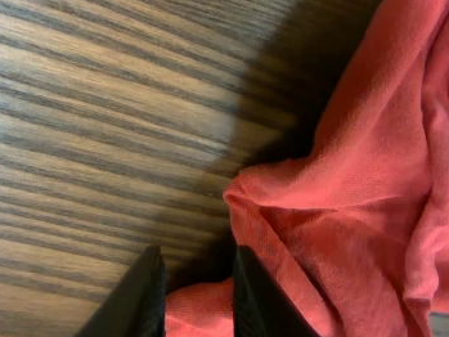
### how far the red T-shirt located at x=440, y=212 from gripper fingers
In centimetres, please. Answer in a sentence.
From the end effector fingertips to the red T-shirt located at x=440, y=212 it is 9.6 centimetres.

